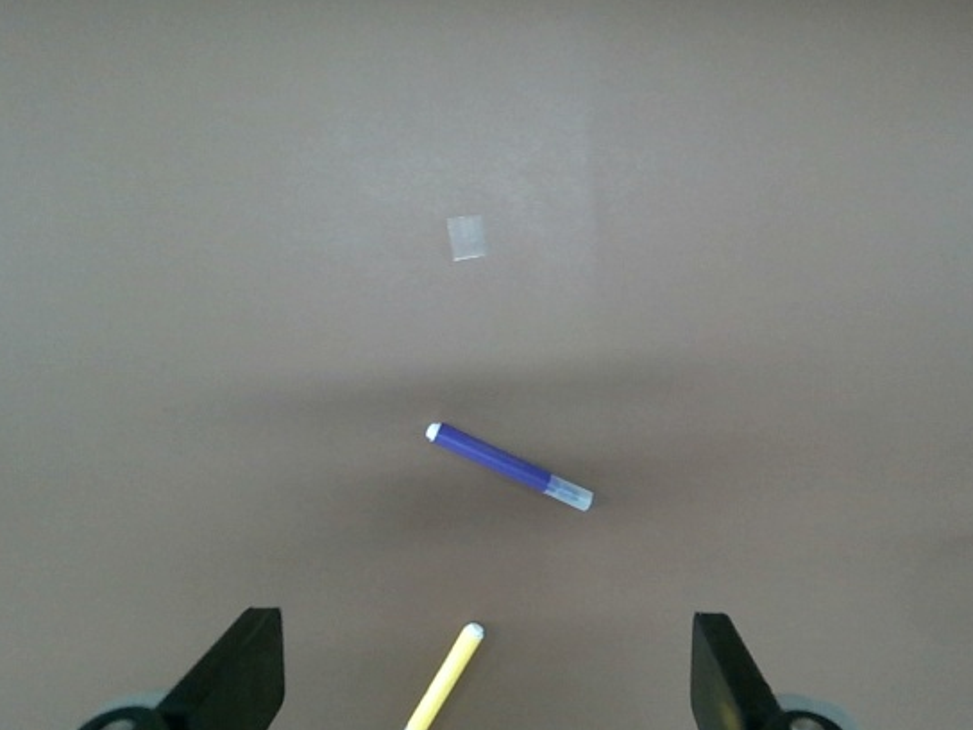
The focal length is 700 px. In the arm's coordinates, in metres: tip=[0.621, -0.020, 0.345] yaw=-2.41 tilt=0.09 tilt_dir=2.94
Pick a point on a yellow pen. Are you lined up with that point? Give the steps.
Yellow pen: at (435, 696)
Spot straight below the gripper: (492, 373)
Gap right in the picture ≈ -0.052 m
Gap up in the picture ≈ -0.249 m
Picture right, in the arm's axes = (cos(yaw), sin(yaw)) = (cos(-2.41), sin(-2.41)) = (-0.744, -0.668)
Picture up, in the arm's axes = (-sin(yaw), cos(yaw)) = (0.668, -0.744)
Move = gap right × picture right + gap up × picture up = -0.052 × (-0.744, -0.668) + (-0.249) × (0.668, -0.744) = (-0.128, 0.220) m
Goal = tip + move = (0.621, -0.020) + (-0.128, 0.220) = (0.493, 0.200) m
Distance to move = √((-0.128)² + 0.220²) = 0.255 m
Lined up (within 0.02 m)? 0.255 ≥ 0.02, so no
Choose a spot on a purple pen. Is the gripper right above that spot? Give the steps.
Purple pen: at (508, 467)
Spot straight below the gripper: (492, 373)
Gap right in the picture ≈ 0.010 m
Gap up in the picture ≈ -0.072 m
Picture right, in the arm's axes = (cos(yaw), sin(yaw)) = (cos(-2.41), sin(-2.41)) = (-0.744, -0.668)
Picture up, in the arm's axes = (-sin(yaw), cos(yaw)) = (0.668, -0.744)
Move = gap right × picture right + gap up × picture up = 0.010 × (-0.744, -0.668) + (-0.072) × (0.668, -0.744) = (-0.056, 0.047) m
Goal = tip + move = (0.621, -0.020) + (-0.056, 0.047) = (0.565, 0.027) m
Distance to move = √((-0.056)² + 0.047²) = 0.073 m
Lined up (within 0.02 m)? 0.073 ≥ 0.02, so no
